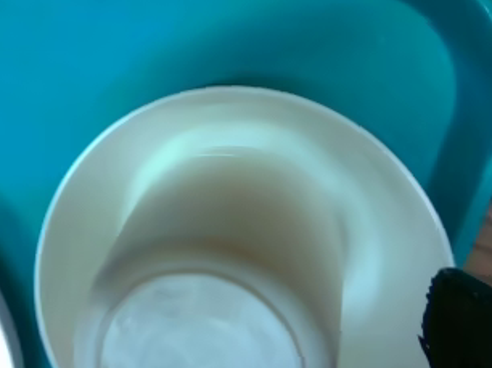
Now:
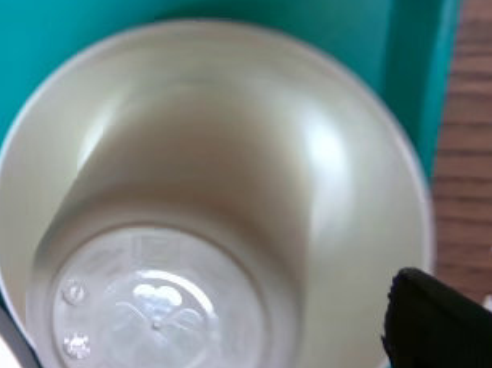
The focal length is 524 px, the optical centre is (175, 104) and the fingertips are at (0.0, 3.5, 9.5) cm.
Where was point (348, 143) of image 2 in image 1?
[385, 233]
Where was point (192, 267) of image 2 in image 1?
[233, 314]
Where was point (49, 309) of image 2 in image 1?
[102, 332]
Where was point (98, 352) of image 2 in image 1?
out of view
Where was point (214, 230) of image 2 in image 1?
[257, 282]
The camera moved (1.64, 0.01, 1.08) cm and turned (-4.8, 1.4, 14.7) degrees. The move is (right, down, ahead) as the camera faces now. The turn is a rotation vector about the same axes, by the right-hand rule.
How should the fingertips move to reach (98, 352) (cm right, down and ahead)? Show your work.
Same point in image 1: out of view, so can't triangulate
Depth ≈ 10.9 cm
Right of the camera = (x − centre x) × depth / focal length = (98 − 175) × 10.9 / 524 = -1.6 cm
Down from the camera = (y − centre y) × depth / focal length = (352 − 104) × 10.9 / 524 = 5.2 cm
From the fingertips = (right, down, depth) − fingertips = (-1.6, 5.2, 10.9) − (0.0, 3.5, 9.5) = (-1.6, 1.7, 1.4) cm
Between the fingers? no
